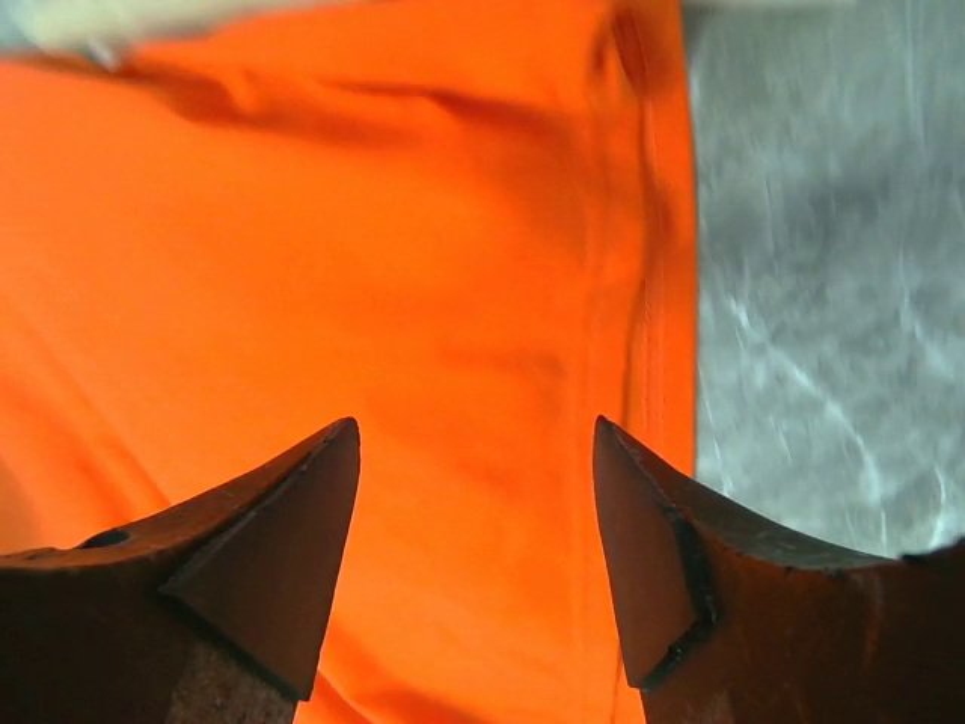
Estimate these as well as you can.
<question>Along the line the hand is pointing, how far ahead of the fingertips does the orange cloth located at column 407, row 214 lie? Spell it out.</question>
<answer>Four inches</answer>
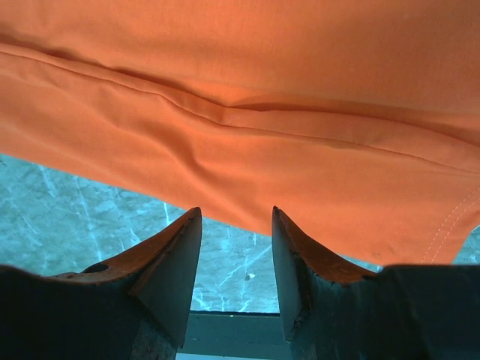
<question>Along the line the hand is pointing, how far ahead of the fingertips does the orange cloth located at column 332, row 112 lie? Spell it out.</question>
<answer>Two inches</answer>
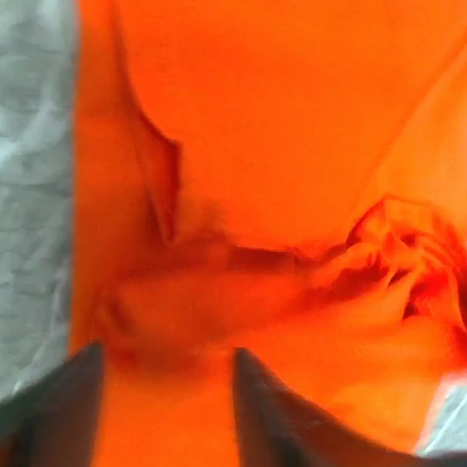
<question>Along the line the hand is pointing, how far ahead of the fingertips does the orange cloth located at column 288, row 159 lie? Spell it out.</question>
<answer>Three inches</answer>
